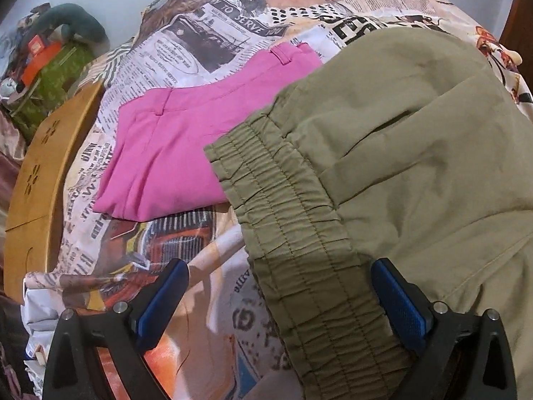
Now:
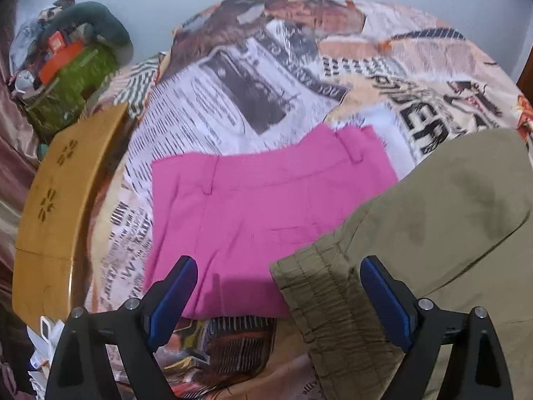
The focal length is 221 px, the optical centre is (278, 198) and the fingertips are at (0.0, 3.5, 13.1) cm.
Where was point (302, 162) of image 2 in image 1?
[241, 78]
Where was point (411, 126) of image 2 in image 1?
[344, 35]
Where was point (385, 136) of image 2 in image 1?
[320, 49]
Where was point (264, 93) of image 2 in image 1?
[217, 43]
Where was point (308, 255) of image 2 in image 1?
[239, 129]
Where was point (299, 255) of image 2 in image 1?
[231, 132]
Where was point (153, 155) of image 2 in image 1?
[121, 102]
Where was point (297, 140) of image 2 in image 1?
[241, 68]
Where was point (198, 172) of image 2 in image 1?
[153, 101]
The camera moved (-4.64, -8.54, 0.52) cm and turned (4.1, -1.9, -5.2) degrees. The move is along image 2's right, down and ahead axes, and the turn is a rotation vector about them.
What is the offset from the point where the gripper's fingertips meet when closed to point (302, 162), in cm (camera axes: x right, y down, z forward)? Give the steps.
Match in image 1: (241, 78)
Lens distortion: too large to triangulate
Depth by eye ≈ 22.3 cm
Right of the camera = (x − centre x) × depth / focal length = (302 − 278) × 22.3 / 221 = 2.4 cm
Down from the camera = (y − centre y) × depth / focal length = (162 − 198) × 22.3 / 221 = -3.6 cm
From the fingertips = (right, down, depth) − fingertips = (2.4, -3.6, 22.3) − (0.0, 3.5, 13.1) = (2.4, -7.1, 9.2) cm
Would the fingertips close on that exact spot? no
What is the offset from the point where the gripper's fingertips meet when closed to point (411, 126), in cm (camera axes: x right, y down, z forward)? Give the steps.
Match in image 1: (344, 35)
Lens distortion: too large to triangulate
Depth by eye ≈ 19.8 cm
Right of the camera ≈ 14.4 cm
Down from the camera ≈ -7.9 cm
From the fingertips = (right, down, depth) − fingertips = (14.4, -7.9, 19.8) − (0.0, 3.5, 13.1) = (14.4, -11.4, 6.7) cm
Would the fingertips close on that exact spot? no
